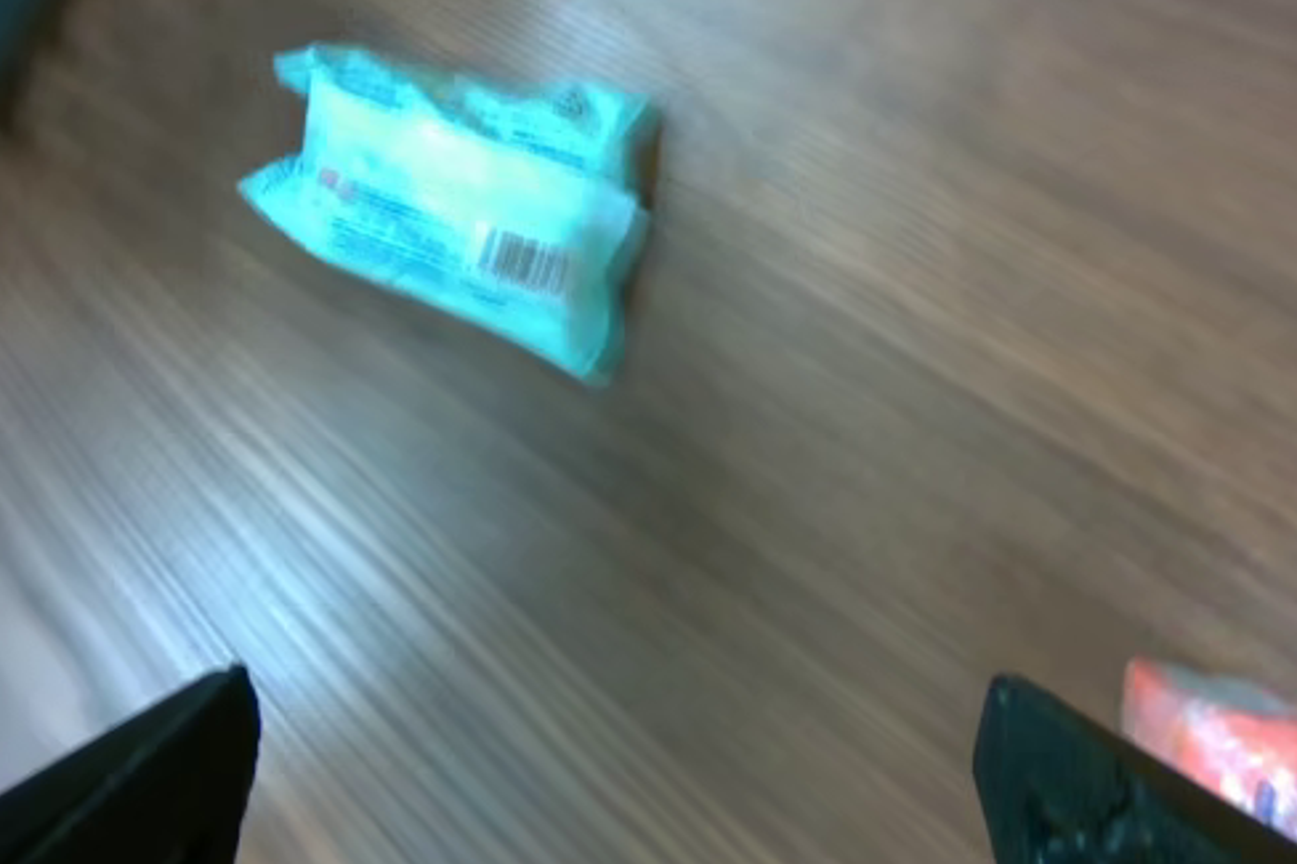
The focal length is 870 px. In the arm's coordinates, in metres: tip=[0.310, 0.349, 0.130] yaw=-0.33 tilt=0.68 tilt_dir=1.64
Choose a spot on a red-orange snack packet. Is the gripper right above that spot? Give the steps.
Red-orange snack packet: pixel (1282, 764)
Where the gripper would land: (777, 631)
Offset right in the image ≈ 0.108 m
Offset up in the image ≈ -0.024 m
Image right, in the arm's axes = (cos(yaw), sin(yaw)) = (cos(-0.33), sin(-0.33)) = (0.946, -0.324)
Image up, in the arm's axes = (-sin(yaw), cos(yaw)) = (0.324, 0.946)
Move = offset right * image right + offset up * image up = 0.108 * (0.946, -0.324) + (-0.024) * (0.324, 0.946) = (0.094, -0.058) m
Target = tip + move = (0.310, 0.349) + (0.094, -0.058) = (0.404, 0.291) m
Length of the move = sqrt(0.094^2 + (-0.058)^2) = 0.110 m
Lined up (within 0.02 m)? 0.110 >= 0.02, so no
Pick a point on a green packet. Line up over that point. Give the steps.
Green packet: pixel (455, 190)
Where the gripper would land: (777, 631)
Offset right in the image ≈ -0.079 m
Offset up in the image ≈ 0.117 m
Image right, in the arm's axes = (cos(yaw), sin(yaw)) = (cos(-0.33), sin(-0.33)) = (0.946, -0.324)
Image up, in the arm's axes = (-sin(yaw), cos(yaw)) = (0.324, 0.946)
Move = offset right * image right + offset up * image up = -0.079 * (0.946, -0.324) + 0.117 * (0.324, 0.946) = (-0.037, 0.136) m
Target = tip + move = (0.310, 0.349) + (-0.037, 0.136) = (0.273, 0.485) m
Length of the move = sqrt((-0.037)^2 + 0.136^2) = 0.141 m
Lined up before moving (within 0.02 m)? 0.141 >= 0.02, so no
